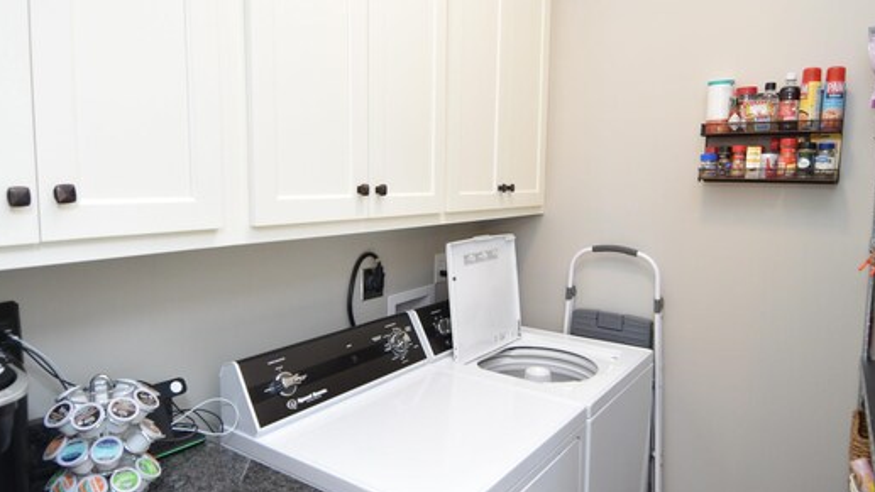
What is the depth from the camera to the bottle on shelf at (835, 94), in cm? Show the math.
Edges: (836, 65), (831, 131)
True size across the line of sight ≈ 19.9 cm
Size in pixels = sqrt((836 - 831)^2 + (131 - 65)^2) = 66 px
Focal length ≈ 560 px
Depth = focal length * true size / size in pixels = 560 * 19.9 / 66 = 168.8 cm
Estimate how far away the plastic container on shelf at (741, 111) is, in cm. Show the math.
Edges: (746, 85), (737, 131)
True size across the line of sight ≈ 15.5 cm
Size in pixels = sqrt((746 - 737)^2 + (131 - 85)^2) = 47 px
Depth = focal length * true size / size in pixels = 560 * 15.5 / 47 = 184.7 cm
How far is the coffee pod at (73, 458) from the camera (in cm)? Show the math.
Edges: (55, 458), (89, 457)
True size across the line of sight ≈ 6.0 cm
Size in pixels = sqrt((89 - 55)^2 + (458 - 457)^2) = 34 px
Depth = focal length * true size / size in pixels = 560 * 6.0 / 34 = 98.8 cm
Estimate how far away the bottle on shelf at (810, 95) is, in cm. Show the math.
Edges: (813, 66), (807, 124)
True size across the line of sight ≈ 18.1 cm
Size in pixels = sqrt((813 - 807)^2 + (124 - 66)^2) = 58 px
Depth = focal length * true size / size in pixels = 560 * 18.1 / 58 = 174.8 cm
